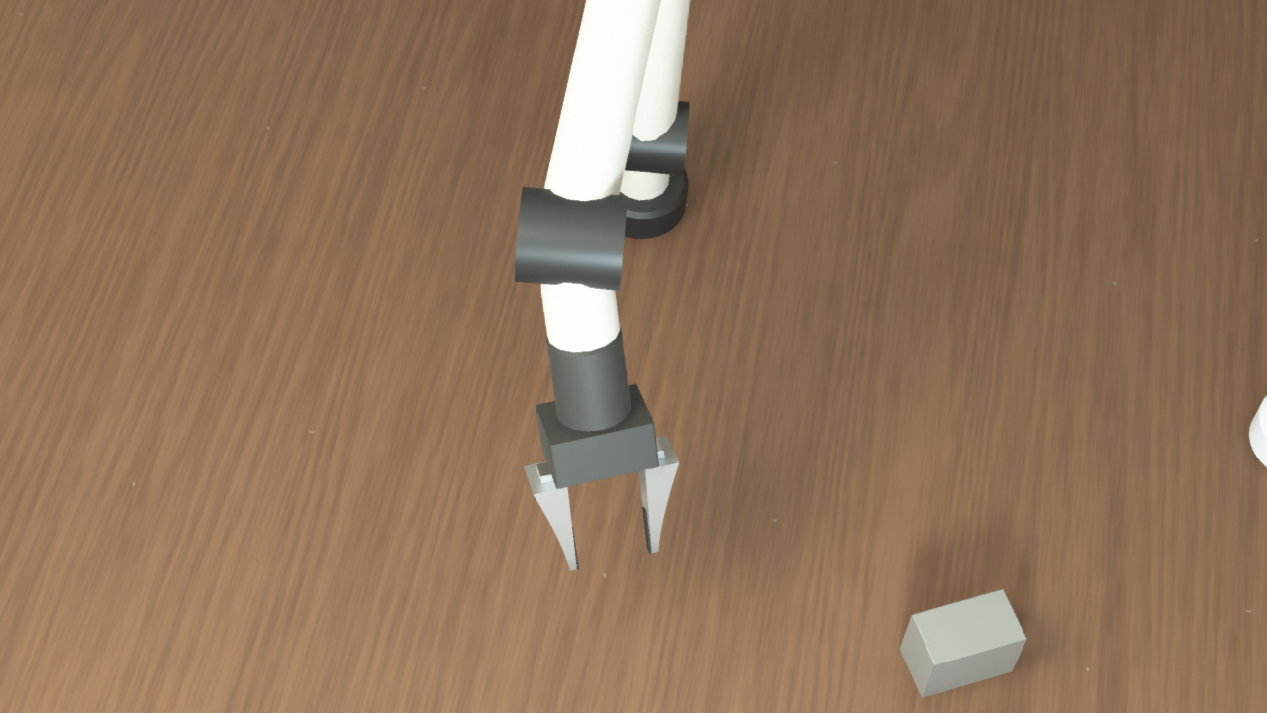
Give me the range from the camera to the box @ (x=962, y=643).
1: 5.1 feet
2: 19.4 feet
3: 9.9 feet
1
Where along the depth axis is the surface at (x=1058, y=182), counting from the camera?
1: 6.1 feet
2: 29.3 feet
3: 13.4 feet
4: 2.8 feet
1
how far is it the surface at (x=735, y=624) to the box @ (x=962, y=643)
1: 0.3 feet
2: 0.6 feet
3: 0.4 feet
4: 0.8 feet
2
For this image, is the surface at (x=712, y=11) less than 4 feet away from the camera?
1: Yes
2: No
2
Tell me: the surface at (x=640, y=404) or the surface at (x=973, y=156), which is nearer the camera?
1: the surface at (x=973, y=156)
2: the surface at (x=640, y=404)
2
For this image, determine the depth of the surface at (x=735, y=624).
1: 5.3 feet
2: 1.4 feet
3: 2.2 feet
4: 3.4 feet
1
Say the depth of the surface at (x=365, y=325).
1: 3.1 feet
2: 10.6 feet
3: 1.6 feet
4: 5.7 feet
4
